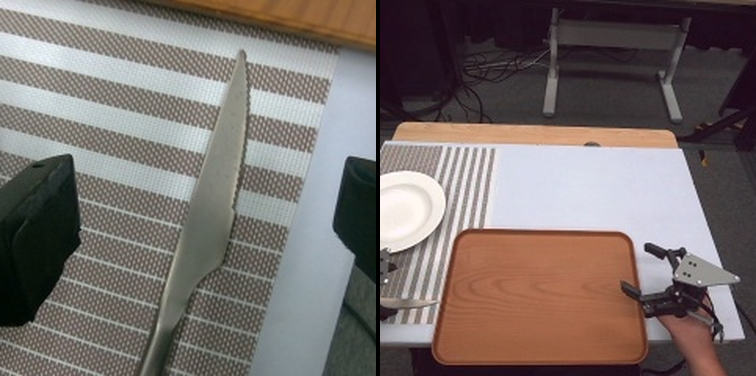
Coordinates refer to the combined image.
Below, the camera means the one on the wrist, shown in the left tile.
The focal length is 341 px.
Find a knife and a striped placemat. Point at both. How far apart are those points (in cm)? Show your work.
Knife: pixel (207, 212), depth ≈ 15.6 cm
Striped placemat: pixel (126, 157), depth ≈ 16.1 cm
Difference across the image ≈ 4.6 cm
Depth difference = 16.1 - 15.6 = 0.5 cm
Distance = √(difference across the image² + depth difference²) = √(4.6² + 0.5²) = 4.6 cm
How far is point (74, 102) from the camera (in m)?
0.164
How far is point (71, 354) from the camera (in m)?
0.163
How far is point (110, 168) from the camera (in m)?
0.162
